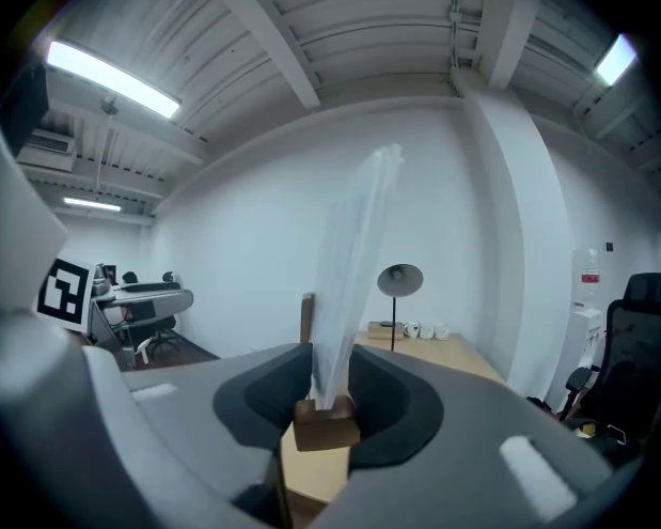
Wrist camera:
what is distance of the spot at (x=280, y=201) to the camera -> Roughly 134 cm.
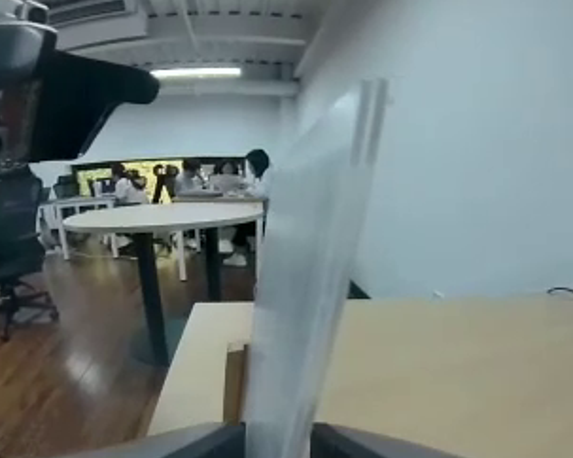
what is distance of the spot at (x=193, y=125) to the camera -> Roughly 503 cm.
